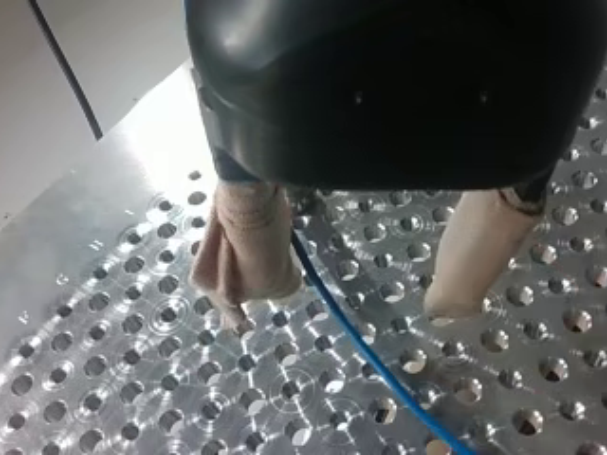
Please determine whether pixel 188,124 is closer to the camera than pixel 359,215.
No
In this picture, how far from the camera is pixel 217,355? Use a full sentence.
Measured from the camera, pixel 217,355 is 21.0cm away.
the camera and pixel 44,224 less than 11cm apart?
No
